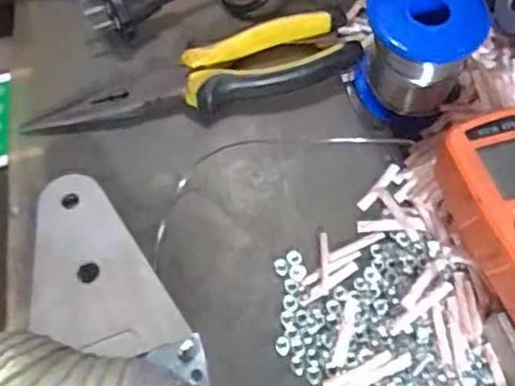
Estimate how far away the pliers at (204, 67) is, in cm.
34.7
